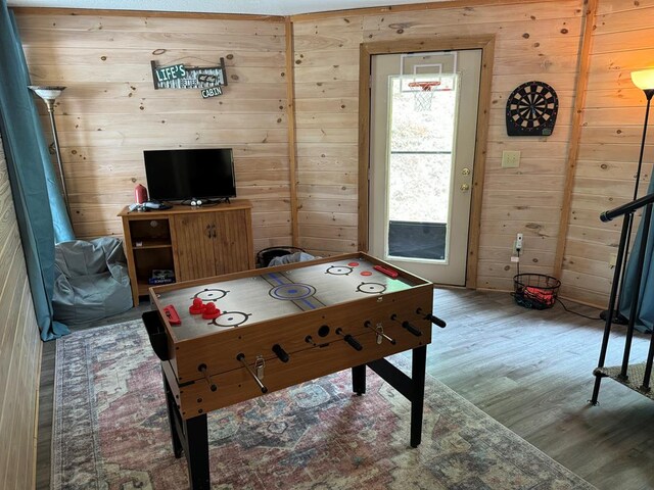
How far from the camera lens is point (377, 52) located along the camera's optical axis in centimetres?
375

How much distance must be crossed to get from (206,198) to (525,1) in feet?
9.78

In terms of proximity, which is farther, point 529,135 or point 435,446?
point 529,135

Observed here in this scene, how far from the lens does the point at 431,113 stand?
12.3ft

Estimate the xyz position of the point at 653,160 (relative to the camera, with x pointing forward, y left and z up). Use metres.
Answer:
(3.15, -2.30, 0.59)

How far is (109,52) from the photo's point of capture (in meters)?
3.71

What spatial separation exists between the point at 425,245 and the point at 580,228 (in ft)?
4.10

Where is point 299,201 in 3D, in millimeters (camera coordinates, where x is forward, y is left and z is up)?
(4355, 263, 422)

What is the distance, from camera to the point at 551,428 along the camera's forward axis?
218 centimetres

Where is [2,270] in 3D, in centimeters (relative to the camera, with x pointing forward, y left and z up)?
(203, 147, -11)

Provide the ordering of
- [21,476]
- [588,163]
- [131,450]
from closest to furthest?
[21,476] → [131,450] → [588,163]

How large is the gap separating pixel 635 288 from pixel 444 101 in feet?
7.25

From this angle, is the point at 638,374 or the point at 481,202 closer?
the point at 638,374

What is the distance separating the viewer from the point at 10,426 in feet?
5.44

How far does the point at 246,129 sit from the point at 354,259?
2.29 m

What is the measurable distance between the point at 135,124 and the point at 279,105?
4.17 feet

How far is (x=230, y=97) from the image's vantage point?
4.03m

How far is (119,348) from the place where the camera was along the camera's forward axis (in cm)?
300

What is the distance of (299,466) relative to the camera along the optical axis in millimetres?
1964

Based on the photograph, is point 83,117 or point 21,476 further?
point 83,117

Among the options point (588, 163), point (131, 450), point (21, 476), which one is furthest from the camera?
point (588, 163)

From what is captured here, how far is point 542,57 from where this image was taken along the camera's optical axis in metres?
3.44

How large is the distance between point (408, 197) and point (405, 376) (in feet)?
7.31
